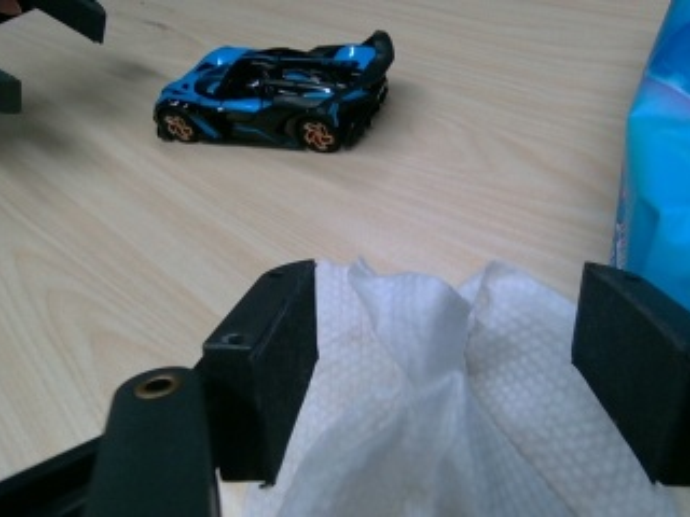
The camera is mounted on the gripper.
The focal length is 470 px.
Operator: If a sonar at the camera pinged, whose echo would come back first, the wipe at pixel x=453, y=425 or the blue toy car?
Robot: the wipe
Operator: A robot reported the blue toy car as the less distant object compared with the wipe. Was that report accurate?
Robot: no
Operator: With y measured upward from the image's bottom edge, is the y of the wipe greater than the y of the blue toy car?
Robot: no
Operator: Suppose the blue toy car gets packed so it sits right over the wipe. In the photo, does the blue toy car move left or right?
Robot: right
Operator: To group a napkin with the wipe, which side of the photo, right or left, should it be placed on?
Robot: right
